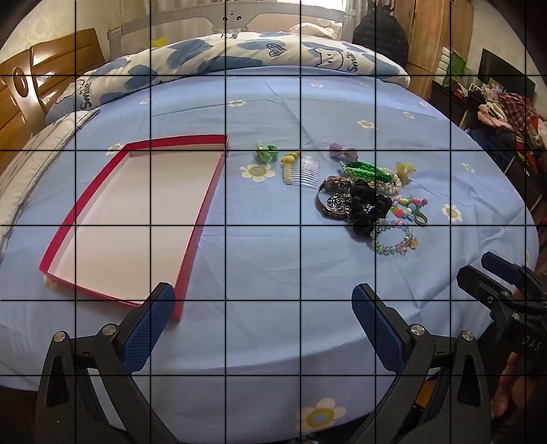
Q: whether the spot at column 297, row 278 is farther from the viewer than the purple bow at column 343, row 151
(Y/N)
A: N
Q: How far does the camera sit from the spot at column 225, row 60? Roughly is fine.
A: 679 mm
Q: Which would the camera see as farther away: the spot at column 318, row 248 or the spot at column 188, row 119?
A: the spot at column 188, row 119
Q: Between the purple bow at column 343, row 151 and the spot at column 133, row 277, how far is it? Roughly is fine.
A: 343 mm
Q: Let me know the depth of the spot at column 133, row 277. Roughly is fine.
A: 184 mm
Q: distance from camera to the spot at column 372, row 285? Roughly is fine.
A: 181 mm
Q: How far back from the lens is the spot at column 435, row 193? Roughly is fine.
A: 279 mm
